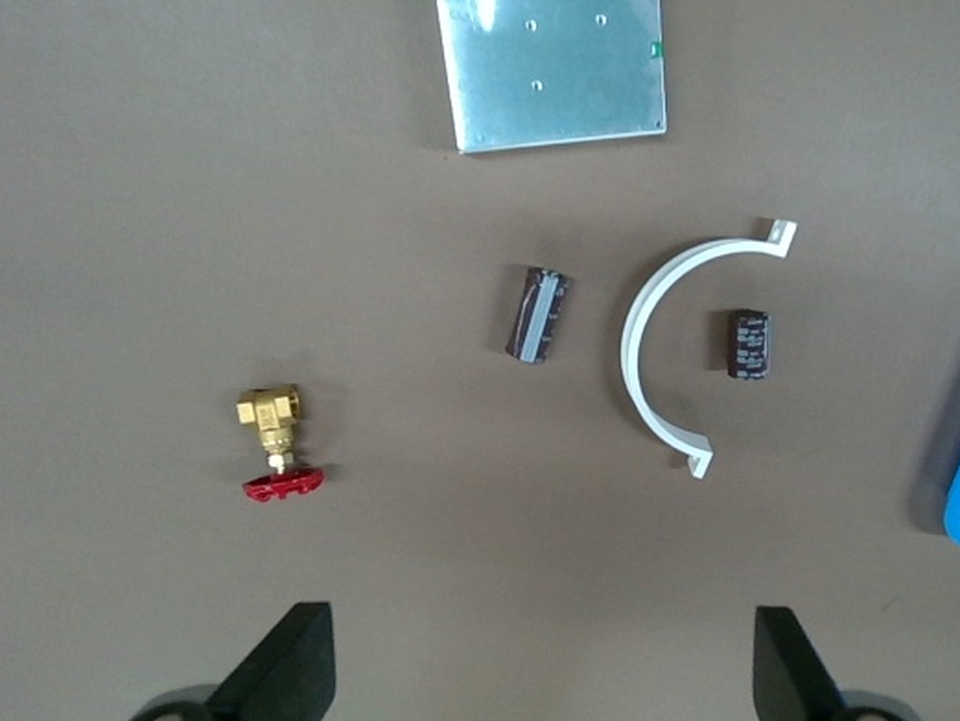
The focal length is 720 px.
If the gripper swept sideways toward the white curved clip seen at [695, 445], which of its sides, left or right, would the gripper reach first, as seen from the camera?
left

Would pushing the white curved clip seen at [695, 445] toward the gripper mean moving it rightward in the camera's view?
no

